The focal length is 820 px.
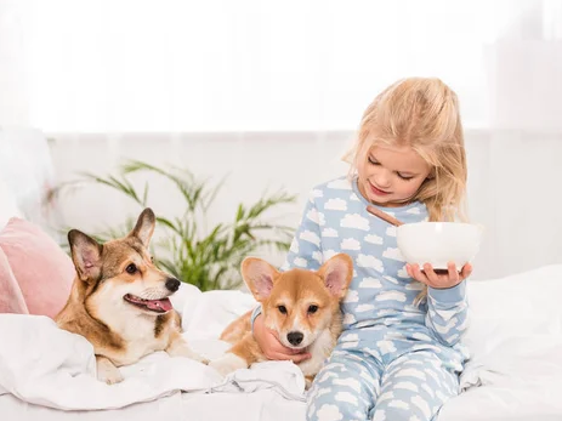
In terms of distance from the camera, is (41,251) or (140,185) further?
(140,185)

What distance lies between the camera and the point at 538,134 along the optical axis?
359cm

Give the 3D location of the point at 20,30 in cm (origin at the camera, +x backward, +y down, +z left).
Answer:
(-357, -77, 112)

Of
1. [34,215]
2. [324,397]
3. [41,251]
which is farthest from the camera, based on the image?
[34,215]

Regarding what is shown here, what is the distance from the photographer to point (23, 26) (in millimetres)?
3578

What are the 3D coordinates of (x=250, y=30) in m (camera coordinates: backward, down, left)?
(-3.63, -0.79, 0.13)

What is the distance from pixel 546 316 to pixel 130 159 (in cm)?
213

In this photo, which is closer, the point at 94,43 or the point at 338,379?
the point at 338,379

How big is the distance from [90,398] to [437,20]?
257cm

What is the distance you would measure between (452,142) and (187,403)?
767mm

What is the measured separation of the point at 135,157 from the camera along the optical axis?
368 cm

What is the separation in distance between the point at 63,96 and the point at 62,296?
1.90 meters

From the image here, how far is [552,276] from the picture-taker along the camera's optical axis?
8.02 ft

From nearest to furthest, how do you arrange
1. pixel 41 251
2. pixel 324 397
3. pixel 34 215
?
1. pixel 324 397
2. pixel 41 251
3. pixel 34 215

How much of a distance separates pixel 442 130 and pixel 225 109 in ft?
6.77

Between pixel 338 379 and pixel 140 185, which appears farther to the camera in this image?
pixel 140 185

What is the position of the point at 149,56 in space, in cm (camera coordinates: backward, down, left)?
(-365, -68, 58)

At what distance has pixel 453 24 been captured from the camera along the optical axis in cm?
359

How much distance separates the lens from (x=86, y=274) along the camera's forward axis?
1650mm

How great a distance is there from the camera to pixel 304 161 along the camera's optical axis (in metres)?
3.67

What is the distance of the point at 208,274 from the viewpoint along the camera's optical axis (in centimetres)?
343

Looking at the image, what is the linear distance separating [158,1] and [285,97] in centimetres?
70

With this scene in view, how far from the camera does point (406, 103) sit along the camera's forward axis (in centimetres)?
174
